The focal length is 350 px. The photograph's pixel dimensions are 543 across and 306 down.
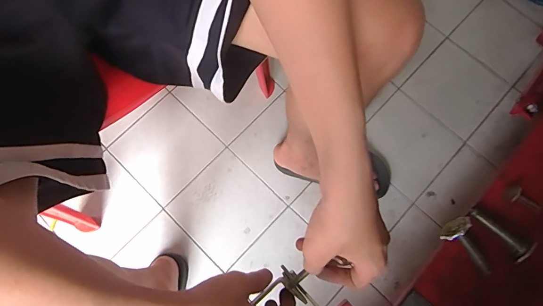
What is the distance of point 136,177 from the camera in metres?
0.80

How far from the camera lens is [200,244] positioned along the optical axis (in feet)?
2.49

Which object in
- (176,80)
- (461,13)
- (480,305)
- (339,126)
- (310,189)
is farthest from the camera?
(461,13)

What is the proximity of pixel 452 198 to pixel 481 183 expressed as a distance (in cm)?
7.0

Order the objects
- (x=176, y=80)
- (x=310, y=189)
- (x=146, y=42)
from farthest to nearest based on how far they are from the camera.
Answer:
1. (x=310, y=189)
2. (x=176, y=80)
3. (x=146, y=42)

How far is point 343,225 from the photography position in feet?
0.88

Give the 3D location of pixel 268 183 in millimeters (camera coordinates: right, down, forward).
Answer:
(-6, 70, 798)

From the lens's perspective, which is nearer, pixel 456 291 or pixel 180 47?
pixel 180 47

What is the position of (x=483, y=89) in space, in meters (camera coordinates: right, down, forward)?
(0.509, -0.152, 0.846)

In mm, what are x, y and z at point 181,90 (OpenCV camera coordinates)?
(-220, -152, 858)

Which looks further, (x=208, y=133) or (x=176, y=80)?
(x=208, y=133)

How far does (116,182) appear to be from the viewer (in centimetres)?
79.1

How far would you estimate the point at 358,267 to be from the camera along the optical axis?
1.009 ft

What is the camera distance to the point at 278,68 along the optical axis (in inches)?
34.11

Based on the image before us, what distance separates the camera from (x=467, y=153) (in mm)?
810

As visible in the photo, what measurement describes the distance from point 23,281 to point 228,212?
564 mm

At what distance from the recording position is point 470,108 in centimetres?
82.4

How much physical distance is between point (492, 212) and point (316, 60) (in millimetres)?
496

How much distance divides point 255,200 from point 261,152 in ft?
0.38

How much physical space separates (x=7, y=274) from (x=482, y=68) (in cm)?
96.9

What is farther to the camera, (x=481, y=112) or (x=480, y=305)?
(x=481, y=112)

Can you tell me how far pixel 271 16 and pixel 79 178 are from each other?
283 mm

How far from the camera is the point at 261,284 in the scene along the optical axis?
0.32 metres
